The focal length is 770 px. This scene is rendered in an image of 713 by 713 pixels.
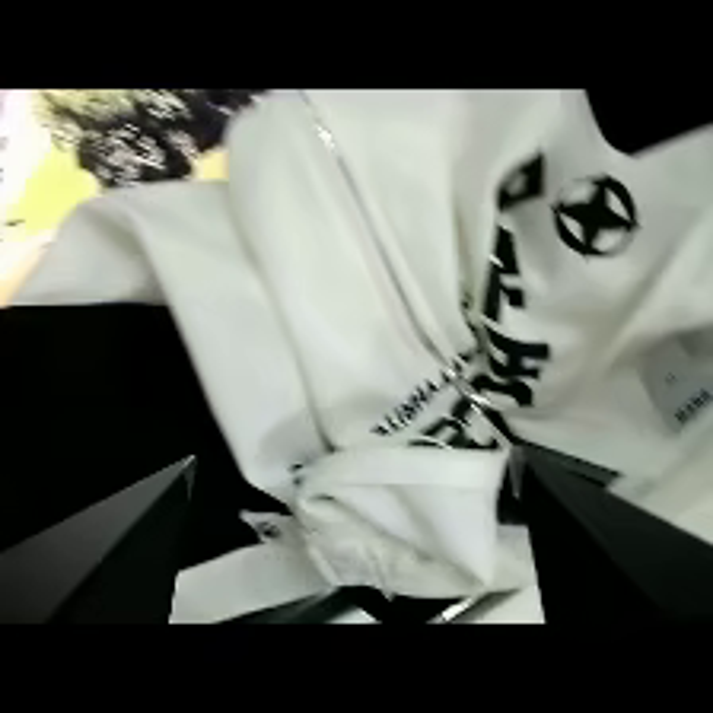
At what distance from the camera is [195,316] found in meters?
0.365

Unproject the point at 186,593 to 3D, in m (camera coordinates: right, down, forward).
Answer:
(-0.078, 0.121, 0.410)

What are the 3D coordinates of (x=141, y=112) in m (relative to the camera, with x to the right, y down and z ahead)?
(-0.094, -0.127, 0.379)

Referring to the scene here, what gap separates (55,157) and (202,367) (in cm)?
12.5

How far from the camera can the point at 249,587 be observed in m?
0.417

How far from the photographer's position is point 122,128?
0.378 metres

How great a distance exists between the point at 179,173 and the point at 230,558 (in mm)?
205

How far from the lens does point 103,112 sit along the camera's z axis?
1.228 feet

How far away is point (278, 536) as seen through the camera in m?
0.418

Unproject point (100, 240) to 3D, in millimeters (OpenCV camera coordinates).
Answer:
(-114, -63, 375)

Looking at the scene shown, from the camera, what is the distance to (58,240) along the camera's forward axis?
371 millimetres

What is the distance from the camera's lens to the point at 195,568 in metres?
0.409

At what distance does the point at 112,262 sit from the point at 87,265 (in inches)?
0.48

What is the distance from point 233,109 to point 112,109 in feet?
0.195

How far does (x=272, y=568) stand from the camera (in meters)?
0.418

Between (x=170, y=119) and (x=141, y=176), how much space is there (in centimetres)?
3.2

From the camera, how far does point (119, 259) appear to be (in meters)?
0.379

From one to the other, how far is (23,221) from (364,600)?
0.270 m
